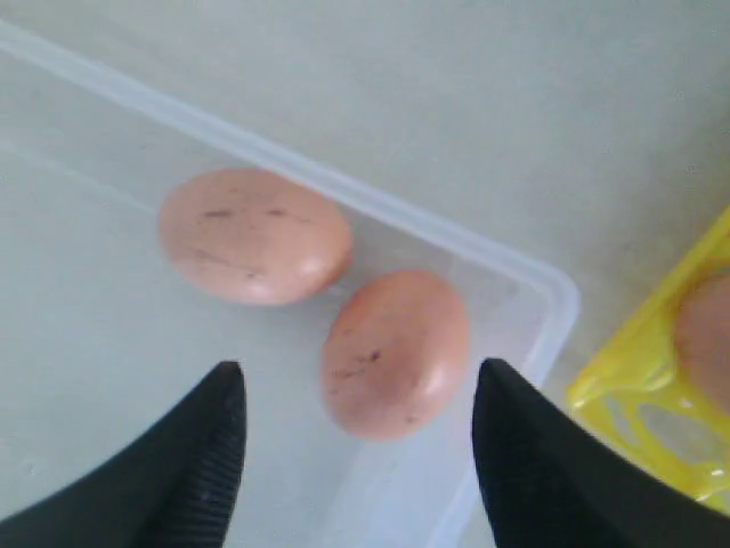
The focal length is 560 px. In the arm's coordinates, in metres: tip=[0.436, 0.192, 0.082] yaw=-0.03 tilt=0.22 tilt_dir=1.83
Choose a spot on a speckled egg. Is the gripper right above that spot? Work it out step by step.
Speckled egg: pixel (396, 353)
Where the gripper would land: (367, 342)
Offset right in the picture ≈ 0.008 m
Offset up in the picture ≈ -0.003 m
Picture right, in the arm's axes = (cos(yaw), sin(yaw)) = (cos(-0.03), sin(-0.03)) = (1.000, -0.030)
Picture up, in the arm's axes = (-sin(yaw), cos(yaw)) = (0.030, 1.000)
Move = offset right × picture right + offset up × picture up = 0.008 × (1.000, -0.030) + (-0.003) × (0.030, 1.000) = (0.008, -0.003) m
Goal = tip + move = (0.436, 0.192) + (0.008, -0.003) = (0.444, 0.189) m
Length of the move = √(0.008² + (-0.003)²) = 0.009 m
Lined up (within 0.02 m)? 0.009 < 0.02, so yes
